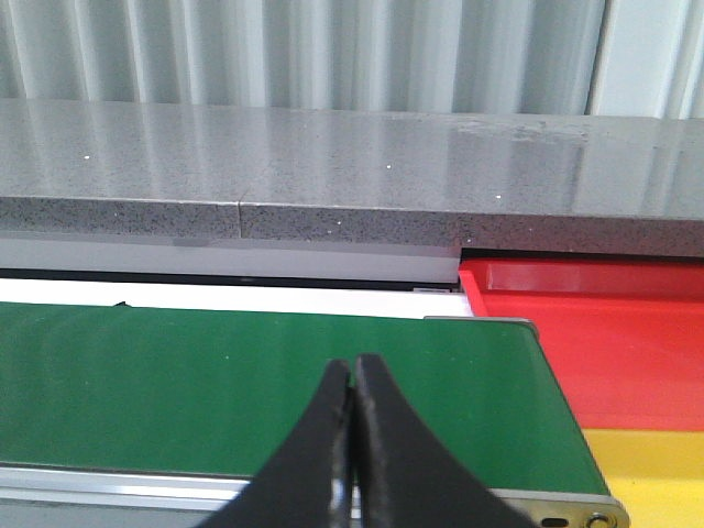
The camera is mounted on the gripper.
The spot at pixel (455, 427) from the spot at pixel (398, 232), distance in cm? 27.3 cm.
What's the depth of the spot at pixel (480, 305) in this frame in cm? 47.9 cm.
which is deeper the spot at pixel (535, 490) or the spot at pixel (398, 232) The spot at pixel (398, 232).
Say how much deeper the spot at pixel (680, 101) sits than the spot at pixel (81, 255). [cm] 35.5 cm.
